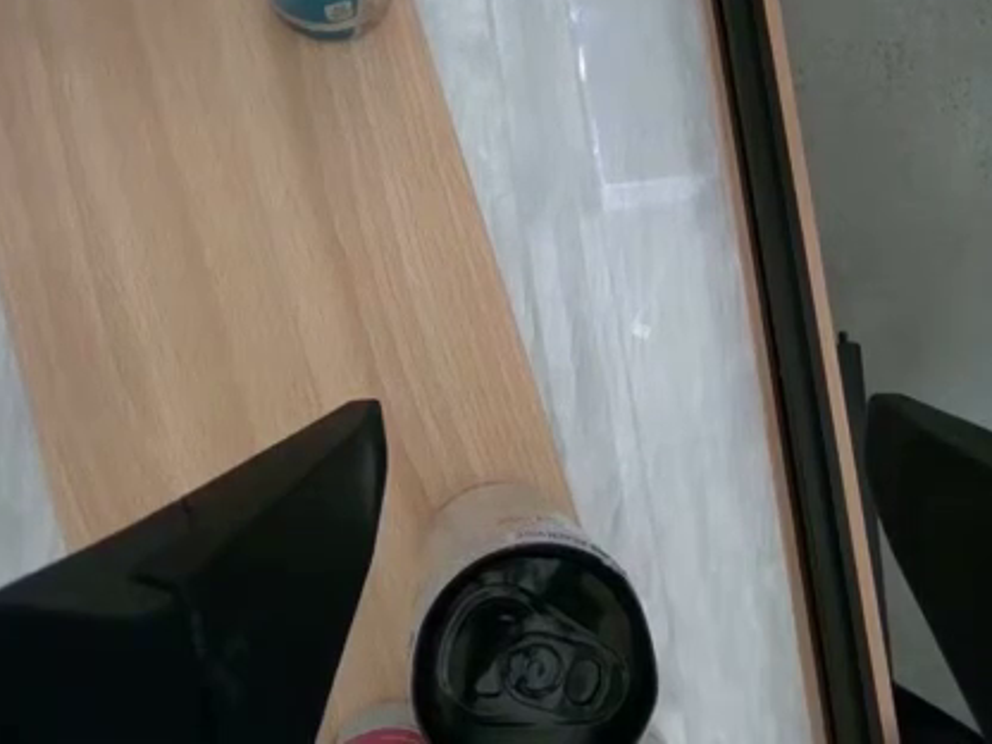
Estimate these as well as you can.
If this photo were flipped top-to-bottom, on which side of centre would the light wooden board at pixel (244, 263) be: right or left?
[A] left
[B] right
=> [A] left
Suppose a robot drags the light wooden board at pixel (244, 263) a little to the left. Relative to the image, is that toward the centre or away from the centre?
[A] toward the centre
[B] away from the centre
=> [B] away from the centre
